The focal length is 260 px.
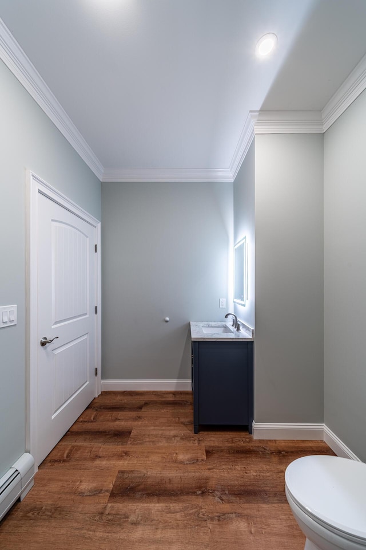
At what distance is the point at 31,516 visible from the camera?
1442mm

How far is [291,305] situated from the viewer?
216 centimetres

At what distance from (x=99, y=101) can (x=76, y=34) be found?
54cm

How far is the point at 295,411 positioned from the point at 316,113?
2425 mm

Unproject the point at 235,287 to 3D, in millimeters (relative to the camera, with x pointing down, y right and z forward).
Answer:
(150, 612, 3039)

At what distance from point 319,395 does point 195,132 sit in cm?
250

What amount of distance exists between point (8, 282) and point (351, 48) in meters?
2.42

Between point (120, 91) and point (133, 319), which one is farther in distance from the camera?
point (133, 319)

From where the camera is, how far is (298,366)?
2148mm

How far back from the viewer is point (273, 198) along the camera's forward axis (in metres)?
2.16

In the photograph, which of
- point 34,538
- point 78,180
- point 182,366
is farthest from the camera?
point 182,366

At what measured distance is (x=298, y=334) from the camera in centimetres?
215

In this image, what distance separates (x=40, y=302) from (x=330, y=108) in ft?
8.48

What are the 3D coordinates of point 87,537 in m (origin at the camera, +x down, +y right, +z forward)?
(1.34, -0.49, 1.33)

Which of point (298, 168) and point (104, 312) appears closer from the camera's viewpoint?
point (298, 168)

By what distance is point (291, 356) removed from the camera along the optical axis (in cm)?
215

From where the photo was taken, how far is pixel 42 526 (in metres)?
1.39

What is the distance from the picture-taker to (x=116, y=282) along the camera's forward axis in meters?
3.15

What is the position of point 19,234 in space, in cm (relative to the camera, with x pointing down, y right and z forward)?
(-25, -101, 160)

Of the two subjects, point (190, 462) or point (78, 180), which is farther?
point (78, 180)

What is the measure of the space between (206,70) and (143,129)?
0.81m

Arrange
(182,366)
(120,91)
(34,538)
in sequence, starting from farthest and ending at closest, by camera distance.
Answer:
(182,366), (120,91), (34,538)

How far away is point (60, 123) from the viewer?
2078mm
